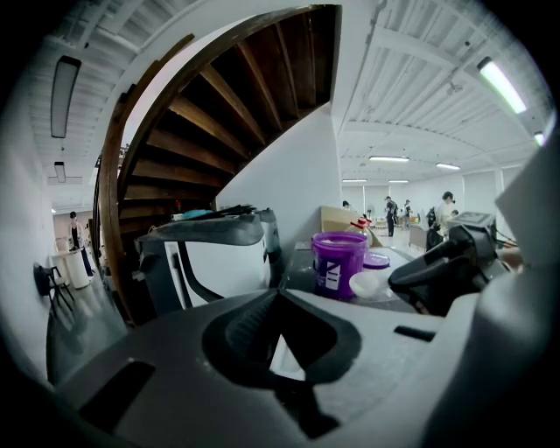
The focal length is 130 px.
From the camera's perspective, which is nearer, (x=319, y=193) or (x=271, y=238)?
(x=271, y=238)

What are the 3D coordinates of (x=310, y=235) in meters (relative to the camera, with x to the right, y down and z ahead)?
(0.424, 0.149, 1.685)

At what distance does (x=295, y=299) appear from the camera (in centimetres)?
8.7

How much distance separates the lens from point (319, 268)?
0.357m

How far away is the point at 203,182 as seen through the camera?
140.0 centimetres

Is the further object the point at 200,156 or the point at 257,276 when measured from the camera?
the point at 200,156

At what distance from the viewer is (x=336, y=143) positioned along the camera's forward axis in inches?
57.57

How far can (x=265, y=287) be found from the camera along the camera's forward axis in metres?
0.613

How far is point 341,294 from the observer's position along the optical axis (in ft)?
1.072

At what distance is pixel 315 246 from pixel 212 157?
138.1cm

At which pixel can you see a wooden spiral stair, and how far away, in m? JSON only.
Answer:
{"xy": [202, 114], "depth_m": 0.741}

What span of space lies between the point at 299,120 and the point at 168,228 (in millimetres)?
1787

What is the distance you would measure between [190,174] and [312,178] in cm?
141.3

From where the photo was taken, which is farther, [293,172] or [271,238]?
[293,172]

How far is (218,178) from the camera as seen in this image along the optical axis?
165.7cm

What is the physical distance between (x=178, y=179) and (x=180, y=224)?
2.902 feet

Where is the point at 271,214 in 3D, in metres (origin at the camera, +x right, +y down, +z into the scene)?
(-0.061, -0.099, 1.351)

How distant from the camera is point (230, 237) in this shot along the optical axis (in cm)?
49.3
